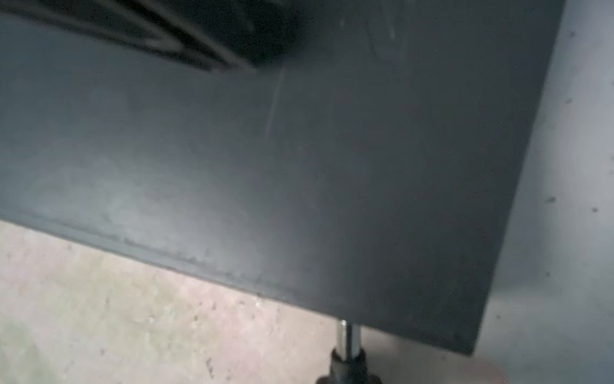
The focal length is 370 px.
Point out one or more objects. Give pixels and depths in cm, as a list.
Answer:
- plug (348,341): 8.3 cm

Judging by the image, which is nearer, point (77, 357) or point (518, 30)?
point (518, 30)

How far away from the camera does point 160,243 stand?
0.274 feet

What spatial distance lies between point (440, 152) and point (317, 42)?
0.104ft

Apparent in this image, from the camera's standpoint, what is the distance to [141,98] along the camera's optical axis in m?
0.08

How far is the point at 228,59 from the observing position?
0.241 feet

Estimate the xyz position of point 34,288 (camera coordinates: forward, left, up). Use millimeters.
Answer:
(125, 84, -28)

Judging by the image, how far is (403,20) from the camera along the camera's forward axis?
69 mm

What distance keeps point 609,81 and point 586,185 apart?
0.074ft

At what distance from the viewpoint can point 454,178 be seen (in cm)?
6.9

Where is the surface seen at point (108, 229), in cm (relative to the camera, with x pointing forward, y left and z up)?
(8.6, 4.3, -0.8)

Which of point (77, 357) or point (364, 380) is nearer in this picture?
point (364, 380)

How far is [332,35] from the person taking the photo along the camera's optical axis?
7.2 cm

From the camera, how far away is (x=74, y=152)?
87 mm

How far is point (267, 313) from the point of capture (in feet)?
0.34

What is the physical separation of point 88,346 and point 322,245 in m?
0.09

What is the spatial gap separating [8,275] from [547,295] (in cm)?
15.8

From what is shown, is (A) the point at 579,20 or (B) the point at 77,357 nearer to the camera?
(A) the point at 579,20
